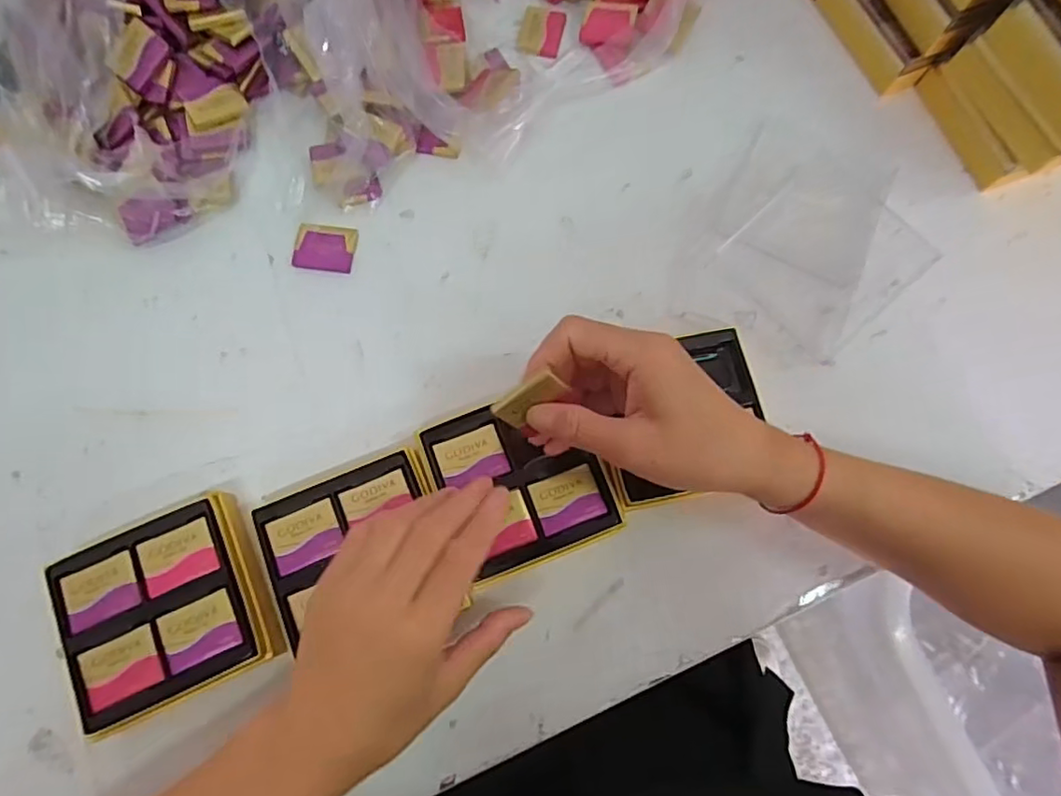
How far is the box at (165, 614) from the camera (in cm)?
33.0
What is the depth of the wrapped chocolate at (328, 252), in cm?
40.1
